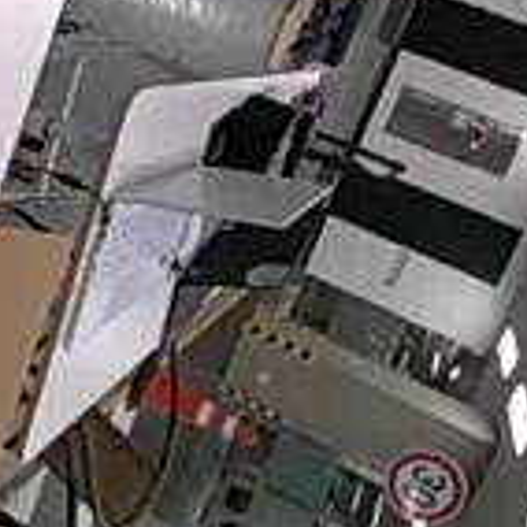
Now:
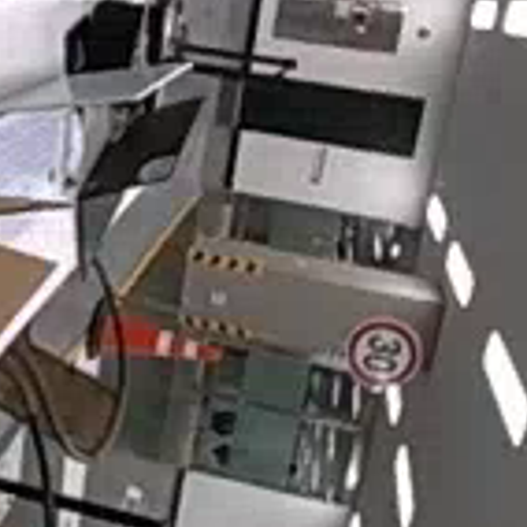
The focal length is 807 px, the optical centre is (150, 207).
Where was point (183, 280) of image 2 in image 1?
[234, 350]
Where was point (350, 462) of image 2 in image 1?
out of view
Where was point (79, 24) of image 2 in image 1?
[227, 116]
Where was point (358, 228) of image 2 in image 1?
[421, 339]
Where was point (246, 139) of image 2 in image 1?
[330, 224]
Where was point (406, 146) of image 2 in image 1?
[493, 273]
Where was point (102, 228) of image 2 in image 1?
[190, 313]
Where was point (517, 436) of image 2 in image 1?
out of view
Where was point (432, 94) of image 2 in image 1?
out of view
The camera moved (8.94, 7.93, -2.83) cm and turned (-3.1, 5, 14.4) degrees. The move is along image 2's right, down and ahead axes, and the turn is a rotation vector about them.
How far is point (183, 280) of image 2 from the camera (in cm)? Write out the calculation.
In image 1: (234, 350)
Lens distortion: small
With the camera's turn undone = (234, 350) rotated by (3.1, -5, -14.4) degrees = (191, 289)
Disparity in y = 289 - 280 = 9 px, too small to triangulate
Depth ≈ 845.4 cm
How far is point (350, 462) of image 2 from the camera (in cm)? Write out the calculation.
In image 1: out of view, so can't triangulate
Depth ≈ 1107.8 cm
